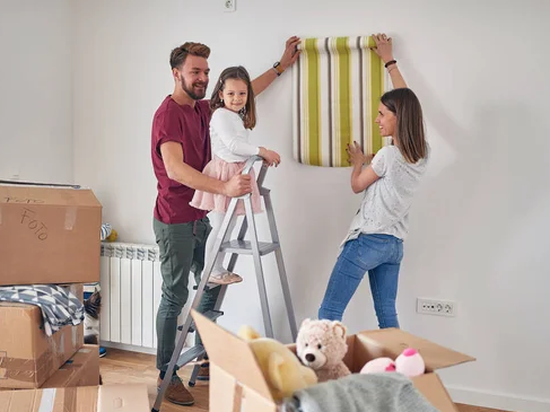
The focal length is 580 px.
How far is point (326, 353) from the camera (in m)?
1.429
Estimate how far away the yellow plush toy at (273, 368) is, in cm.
120.4
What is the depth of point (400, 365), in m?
1.375
